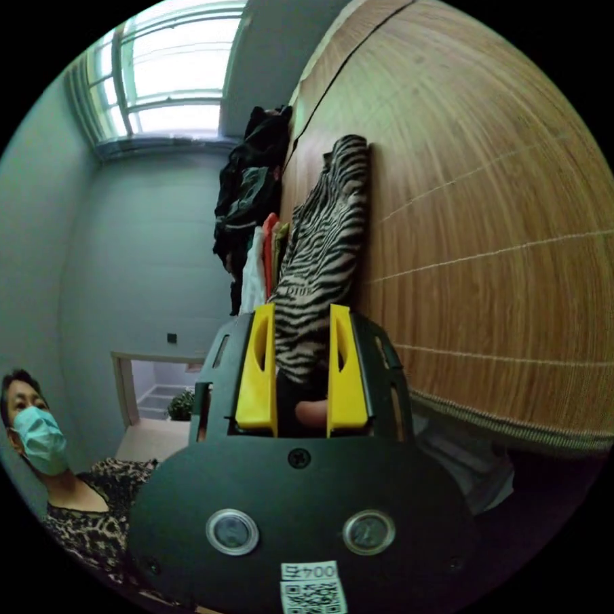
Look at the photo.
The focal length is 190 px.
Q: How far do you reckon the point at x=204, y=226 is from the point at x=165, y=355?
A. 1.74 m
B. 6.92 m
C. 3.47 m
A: A
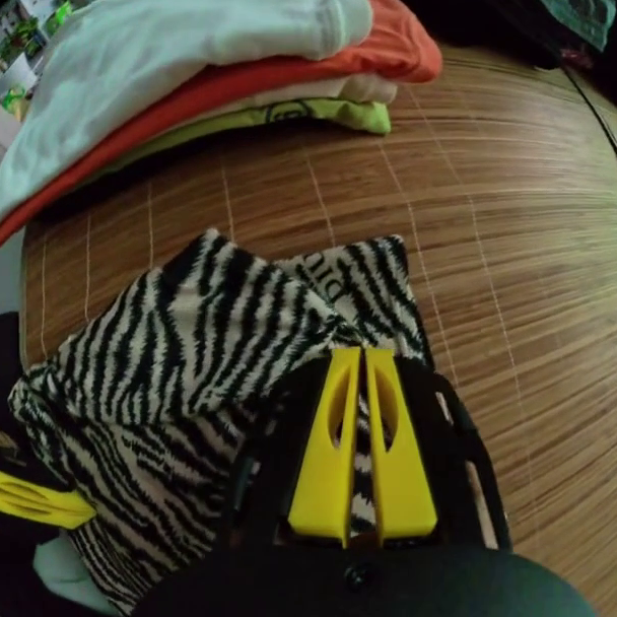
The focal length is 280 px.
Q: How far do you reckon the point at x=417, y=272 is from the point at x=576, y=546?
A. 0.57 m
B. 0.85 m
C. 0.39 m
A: C
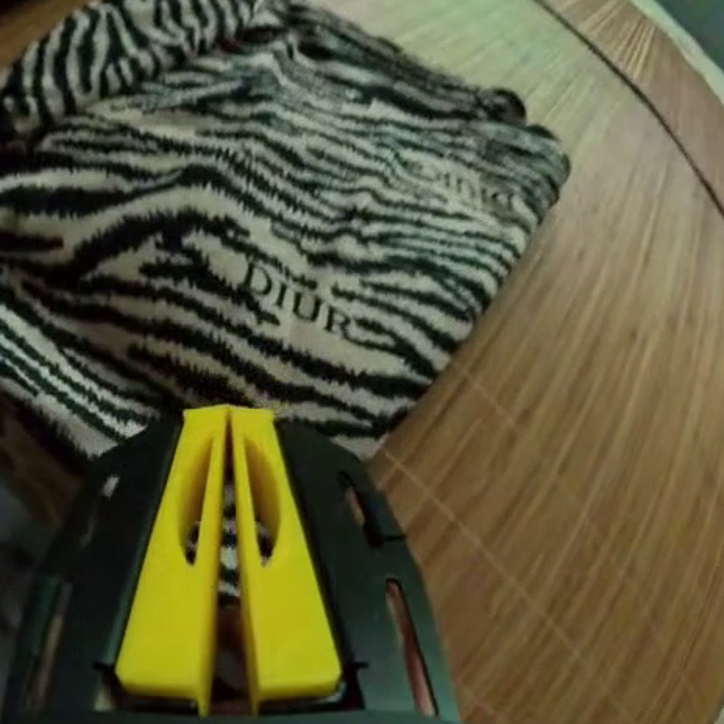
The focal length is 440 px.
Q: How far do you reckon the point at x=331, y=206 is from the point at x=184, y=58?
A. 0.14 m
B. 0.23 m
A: A
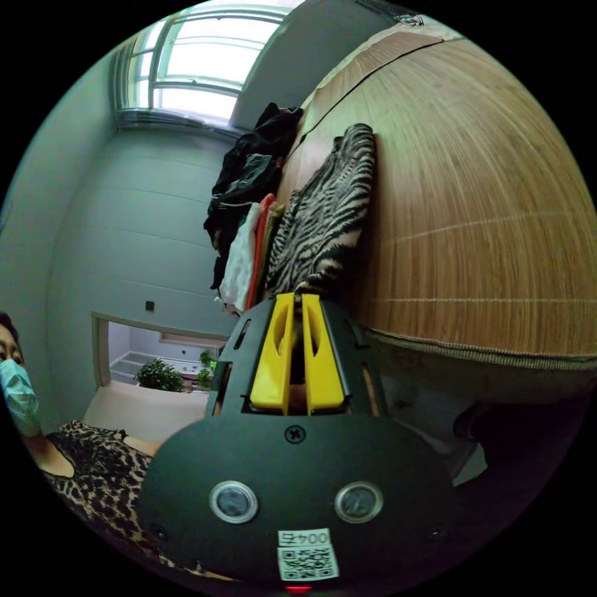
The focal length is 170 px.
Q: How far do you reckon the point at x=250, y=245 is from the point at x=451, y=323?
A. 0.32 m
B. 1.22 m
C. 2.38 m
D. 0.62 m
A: D
